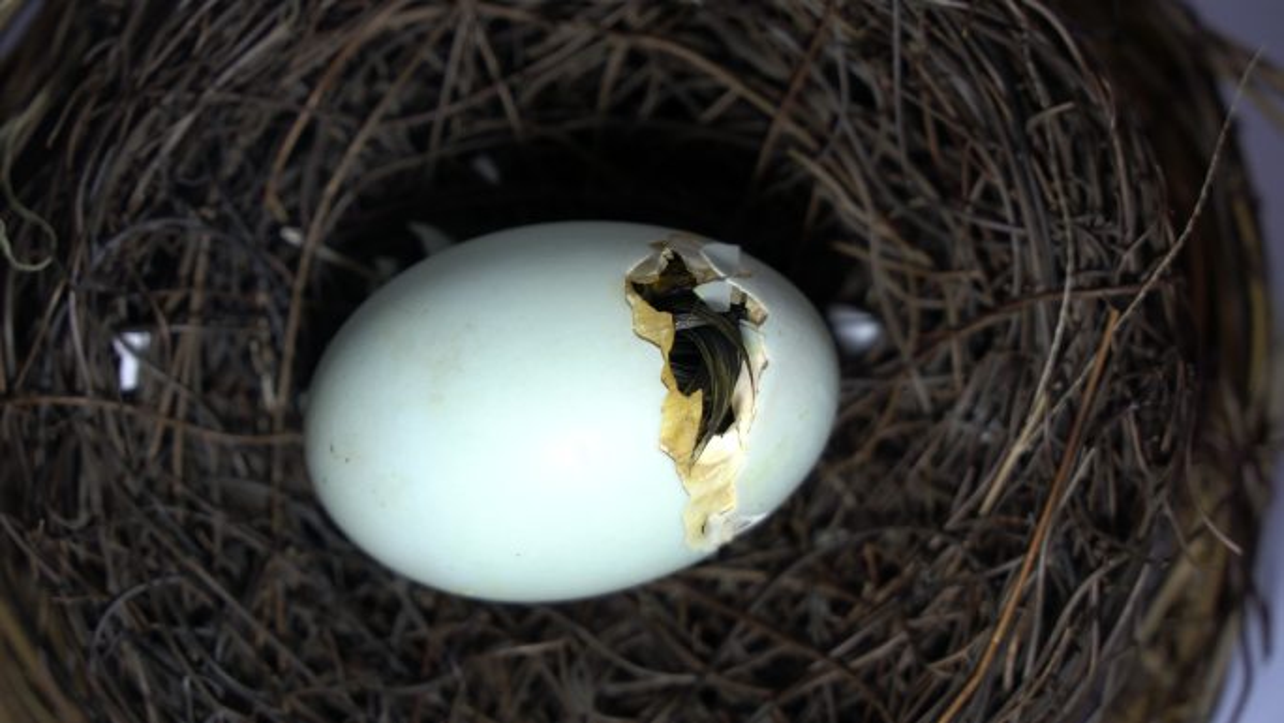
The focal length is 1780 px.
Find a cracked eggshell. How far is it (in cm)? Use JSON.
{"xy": [539, 417], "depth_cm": 20.1}
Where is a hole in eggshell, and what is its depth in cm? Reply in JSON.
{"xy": [701, 370], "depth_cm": 20.8}
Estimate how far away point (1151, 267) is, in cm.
20.9
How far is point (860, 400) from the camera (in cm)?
23.6
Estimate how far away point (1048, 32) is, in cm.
21.4
